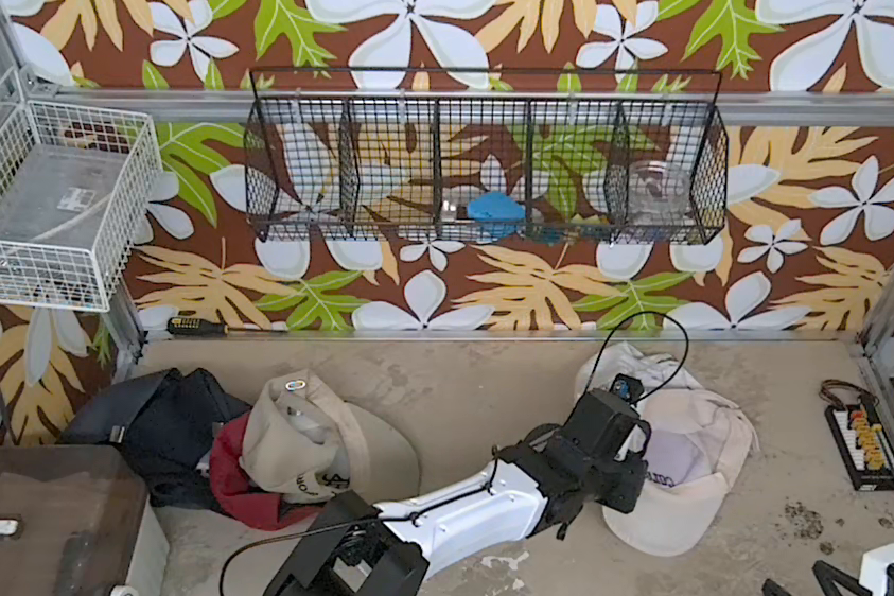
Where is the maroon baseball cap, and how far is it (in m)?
(251, 506), 0.902 m
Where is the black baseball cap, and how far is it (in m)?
(169, 419), 1.025 m
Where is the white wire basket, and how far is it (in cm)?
(32, 205), 86.8 cm
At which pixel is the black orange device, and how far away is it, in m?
(869, 448), 1.075 m
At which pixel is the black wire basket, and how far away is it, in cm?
(370, 156), 99.8 cm
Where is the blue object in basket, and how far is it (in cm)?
(497, 212), 96.2 cm
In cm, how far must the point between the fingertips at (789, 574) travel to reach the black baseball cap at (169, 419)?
77.0
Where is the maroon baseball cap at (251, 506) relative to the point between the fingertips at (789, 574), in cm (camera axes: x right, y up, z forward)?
-51.9, 2.7, 25.1
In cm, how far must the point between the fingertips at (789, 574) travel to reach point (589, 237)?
48.1
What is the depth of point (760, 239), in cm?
113.2
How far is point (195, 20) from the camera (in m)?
0.885
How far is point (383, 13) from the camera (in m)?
0.878
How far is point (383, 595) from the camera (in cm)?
55.4
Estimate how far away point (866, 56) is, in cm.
92.2
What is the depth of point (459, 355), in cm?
121.7
